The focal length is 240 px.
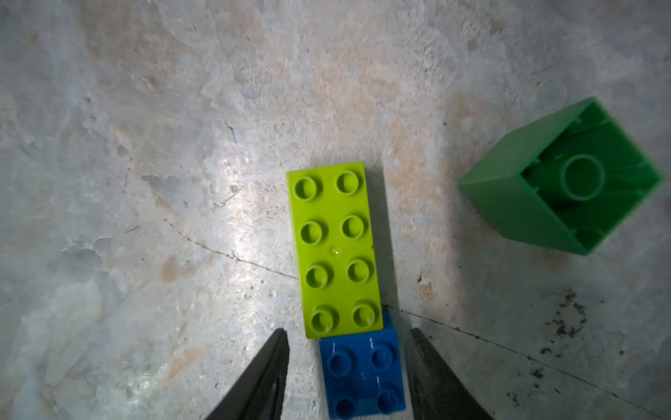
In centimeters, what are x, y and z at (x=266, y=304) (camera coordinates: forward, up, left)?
(11.5, -4.4, 3.6)

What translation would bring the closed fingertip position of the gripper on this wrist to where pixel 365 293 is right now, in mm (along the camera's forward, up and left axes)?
(0, 18, -9)

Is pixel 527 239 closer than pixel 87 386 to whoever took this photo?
Yes

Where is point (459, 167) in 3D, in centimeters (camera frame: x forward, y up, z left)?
(11.3, 1.8, -5.6)

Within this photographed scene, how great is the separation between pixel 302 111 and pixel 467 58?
8.2cm

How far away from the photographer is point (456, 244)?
0.114 m

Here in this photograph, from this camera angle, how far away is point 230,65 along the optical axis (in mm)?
114

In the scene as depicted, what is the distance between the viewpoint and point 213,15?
0.114 metres

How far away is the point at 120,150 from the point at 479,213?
0.580 ft

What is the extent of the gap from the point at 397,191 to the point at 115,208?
138mm

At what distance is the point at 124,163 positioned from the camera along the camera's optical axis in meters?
0.115

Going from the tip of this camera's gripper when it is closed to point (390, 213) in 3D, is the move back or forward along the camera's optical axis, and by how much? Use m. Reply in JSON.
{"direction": "forward", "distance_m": 0.018}

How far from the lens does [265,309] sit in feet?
0.376

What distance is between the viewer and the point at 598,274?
0.371 feet

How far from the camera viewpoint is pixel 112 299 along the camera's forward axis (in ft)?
0.379

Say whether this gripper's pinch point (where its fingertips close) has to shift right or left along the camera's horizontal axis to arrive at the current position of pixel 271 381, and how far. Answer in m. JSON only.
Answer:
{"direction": "left", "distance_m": 0.024}

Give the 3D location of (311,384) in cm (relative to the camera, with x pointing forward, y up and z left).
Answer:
(11.5, -8.0, 1.5)

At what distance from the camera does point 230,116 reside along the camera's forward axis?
11.4 centimetres

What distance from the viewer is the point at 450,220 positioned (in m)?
0.113

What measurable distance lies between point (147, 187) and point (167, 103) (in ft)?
0.129

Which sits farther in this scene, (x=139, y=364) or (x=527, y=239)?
(x=139, y=364)

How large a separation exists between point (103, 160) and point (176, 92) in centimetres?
4.8

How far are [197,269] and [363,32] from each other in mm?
134

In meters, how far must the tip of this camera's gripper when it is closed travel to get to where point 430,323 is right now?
0.046
